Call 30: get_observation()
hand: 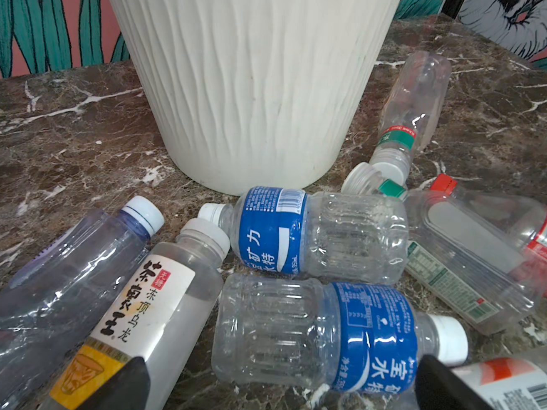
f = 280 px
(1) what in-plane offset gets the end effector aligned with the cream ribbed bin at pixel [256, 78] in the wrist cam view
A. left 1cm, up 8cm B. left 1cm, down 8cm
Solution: A
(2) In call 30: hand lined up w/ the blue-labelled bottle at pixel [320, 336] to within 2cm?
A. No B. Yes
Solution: A
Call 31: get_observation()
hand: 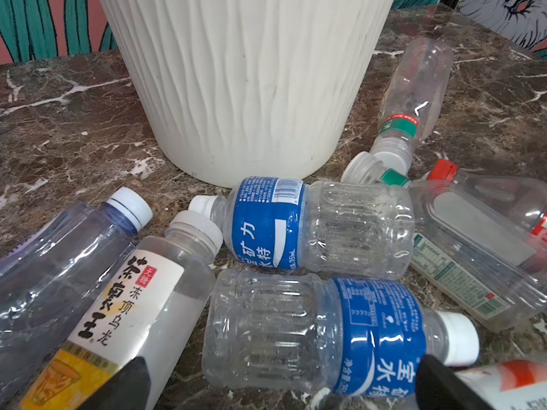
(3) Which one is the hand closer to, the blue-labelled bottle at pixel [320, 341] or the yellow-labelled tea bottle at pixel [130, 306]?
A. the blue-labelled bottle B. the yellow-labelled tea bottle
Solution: A
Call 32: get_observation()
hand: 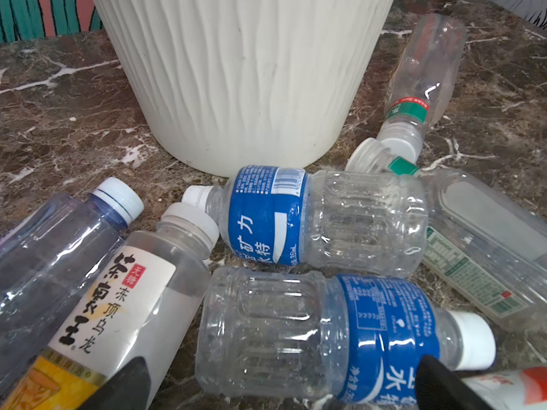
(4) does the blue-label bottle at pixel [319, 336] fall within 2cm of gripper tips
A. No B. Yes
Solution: A
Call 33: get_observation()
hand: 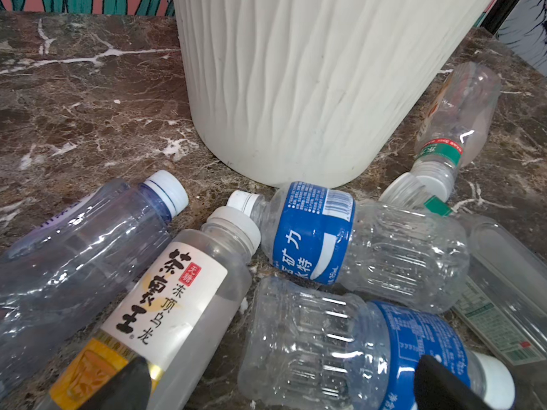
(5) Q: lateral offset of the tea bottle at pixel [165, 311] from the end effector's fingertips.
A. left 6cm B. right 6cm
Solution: A
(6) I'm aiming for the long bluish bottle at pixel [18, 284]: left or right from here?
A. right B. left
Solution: B
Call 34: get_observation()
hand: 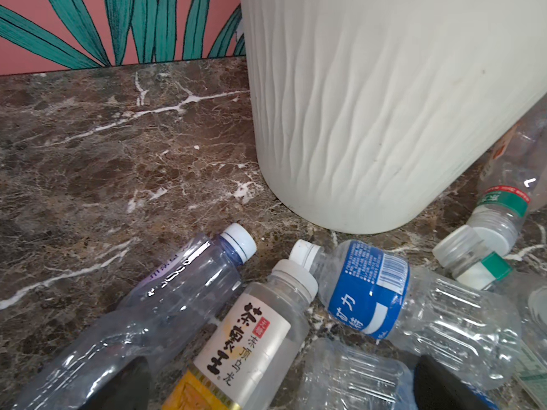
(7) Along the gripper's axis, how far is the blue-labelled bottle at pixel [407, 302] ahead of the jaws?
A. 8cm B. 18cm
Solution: A
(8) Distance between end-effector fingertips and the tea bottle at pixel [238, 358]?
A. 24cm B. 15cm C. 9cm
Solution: C
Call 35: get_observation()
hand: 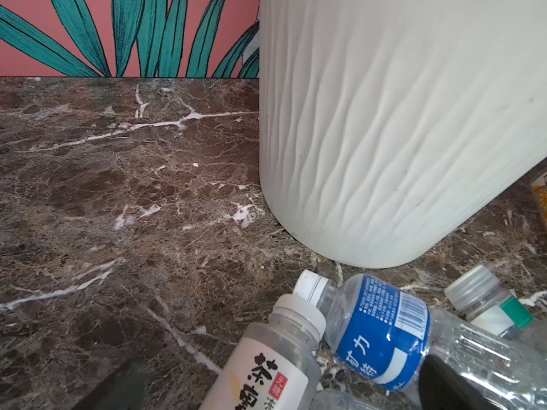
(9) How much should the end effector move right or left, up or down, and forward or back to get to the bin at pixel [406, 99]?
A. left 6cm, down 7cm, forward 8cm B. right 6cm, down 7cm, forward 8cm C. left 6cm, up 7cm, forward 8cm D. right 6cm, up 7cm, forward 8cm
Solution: D
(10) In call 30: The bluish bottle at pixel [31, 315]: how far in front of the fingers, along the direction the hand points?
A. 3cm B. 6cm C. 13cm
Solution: B
